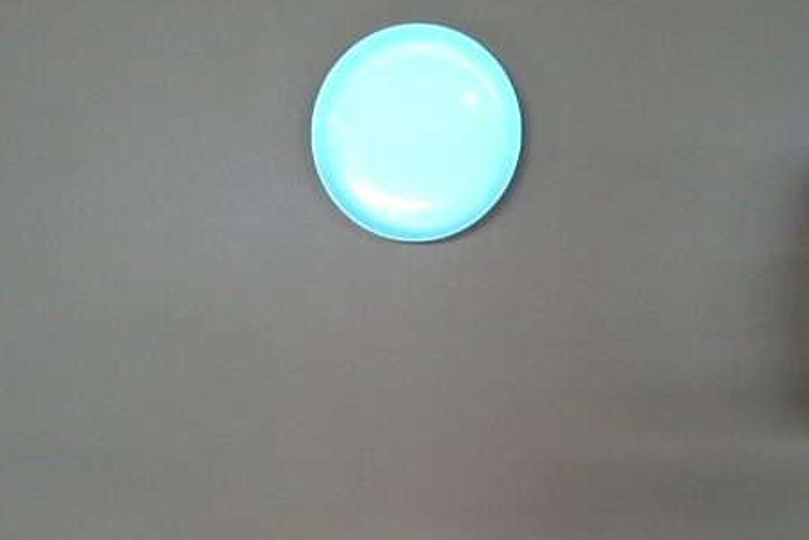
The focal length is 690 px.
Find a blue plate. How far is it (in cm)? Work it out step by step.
Pixel: (416, 123)
Edges: (416, 24), (416, 241)
Size in pixels = 241 - 24 = 217 px
Physical size ≈ 18.5 cm
Depth = focal length * physical size / size in pixels = 690 * 18.5 / 217 = 58.8 cm
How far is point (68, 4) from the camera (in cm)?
62.7
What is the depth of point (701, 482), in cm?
63.8
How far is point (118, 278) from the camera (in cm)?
65.7
